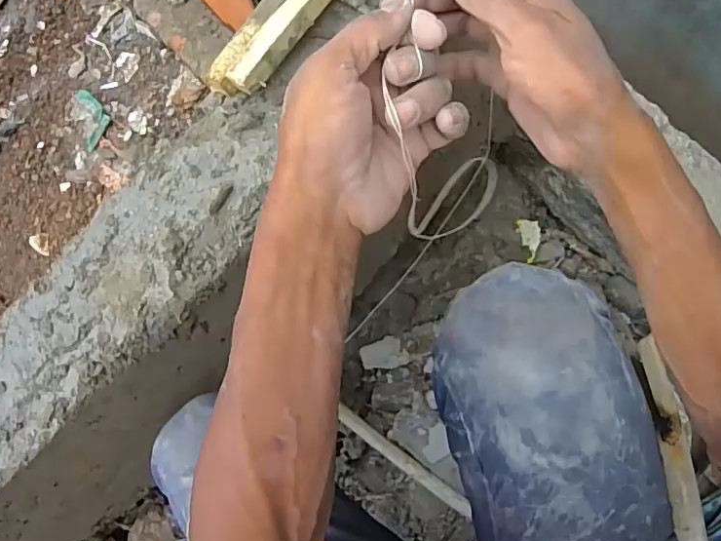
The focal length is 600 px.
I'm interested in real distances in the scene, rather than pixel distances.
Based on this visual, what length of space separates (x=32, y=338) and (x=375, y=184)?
0.373m

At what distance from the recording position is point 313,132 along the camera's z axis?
29.6 cm

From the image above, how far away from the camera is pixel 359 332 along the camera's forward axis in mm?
903

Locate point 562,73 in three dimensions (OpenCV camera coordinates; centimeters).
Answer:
(10.3, -9.6, 27.9)

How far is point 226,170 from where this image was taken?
0.510 metres

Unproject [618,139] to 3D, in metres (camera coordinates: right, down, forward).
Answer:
(0.137, -0.066, 0.292)

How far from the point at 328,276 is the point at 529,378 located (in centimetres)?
14.3

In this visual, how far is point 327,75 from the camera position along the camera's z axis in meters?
0.294

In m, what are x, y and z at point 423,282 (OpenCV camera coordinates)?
(0.092, 0.017, 0.883)

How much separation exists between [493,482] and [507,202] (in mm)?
598

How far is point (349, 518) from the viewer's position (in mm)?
523

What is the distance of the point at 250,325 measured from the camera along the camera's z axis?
1.058 feet

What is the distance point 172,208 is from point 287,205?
23.8 centimetres

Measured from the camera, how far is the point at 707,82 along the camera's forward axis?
121.1 centimetres

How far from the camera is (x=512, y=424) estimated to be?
1.230ft

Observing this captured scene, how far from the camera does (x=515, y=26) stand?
0.283m
